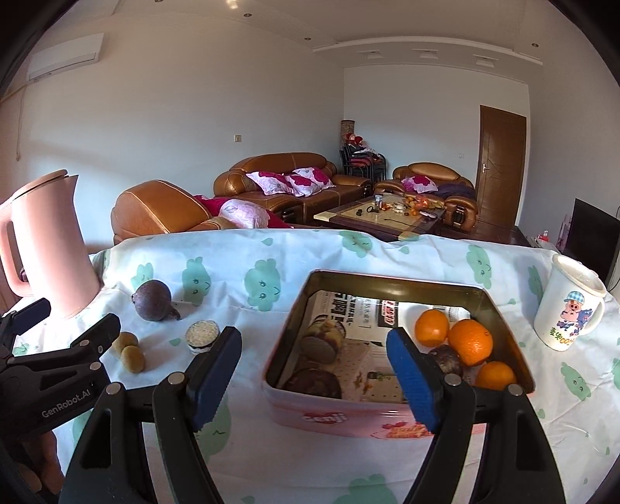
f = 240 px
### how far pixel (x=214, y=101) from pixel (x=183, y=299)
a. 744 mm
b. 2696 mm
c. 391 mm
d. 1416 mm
b

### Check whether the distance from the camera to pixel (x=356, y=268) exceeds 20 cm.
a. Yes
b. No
a

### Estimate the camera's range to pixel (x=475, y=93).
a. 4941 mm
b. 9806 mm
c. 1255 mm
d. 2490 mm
d

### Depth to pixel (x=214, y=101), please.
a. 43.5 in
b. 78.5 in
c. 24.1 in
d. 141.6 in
b

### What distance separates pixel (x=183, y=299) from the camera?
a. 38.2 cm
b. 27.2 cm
b

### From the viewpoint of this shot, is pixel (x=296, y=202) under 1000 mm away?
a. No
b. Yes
a

